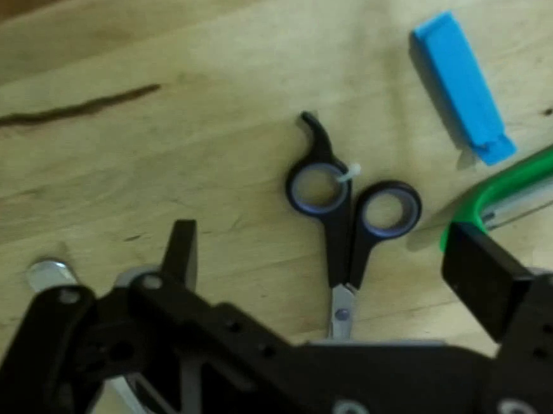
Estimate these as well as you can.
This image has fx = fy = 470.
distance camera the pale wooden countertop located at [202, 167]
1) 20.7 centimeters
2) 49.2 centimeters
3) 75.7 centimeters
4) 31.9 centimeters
1
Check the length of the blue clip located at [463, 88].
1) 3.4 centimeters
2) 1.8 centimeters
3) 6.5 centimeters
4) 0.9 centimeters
3
